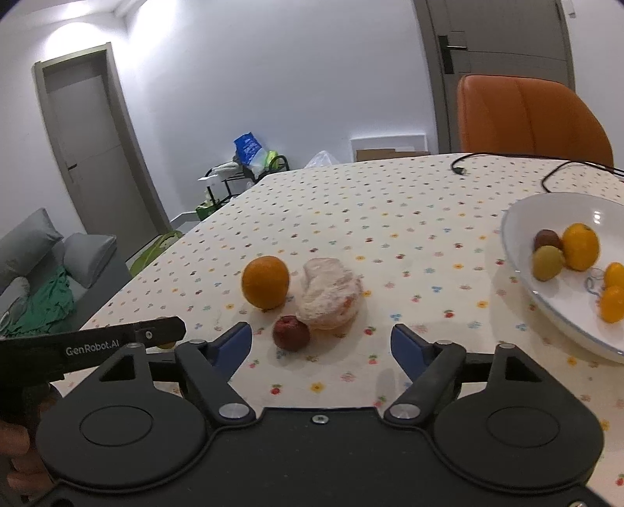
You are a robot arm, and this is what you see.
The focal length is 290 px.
If someone dragged the peeled fruit at (332, 293) to the orange chair at (530, 117), would that drag bring the object closer to the camera or farther from it? Farther.
To end up at the orange chair at (530, 117), does the white bowl at (519, 250) have to move farther from the camera or closer to it? Farther.
The white bowl at (519, 250) is where the peeled fruit at (332, 293) has to end up. Which way does it move, left or right? Right.
Consider the orange chair at (530, 117). Is the red fruit at (291, 332) to its right or its left in the image? Left.
On the screen, to get to the red fruit at (291, 332), which vertical direction does the orange chair at (530, 117) need to take? Down.
Looking at the red fruit at (291, 332), would the orange chair at (530, 117) have to come closer to the camera or go farther from it to end up there? Closer.
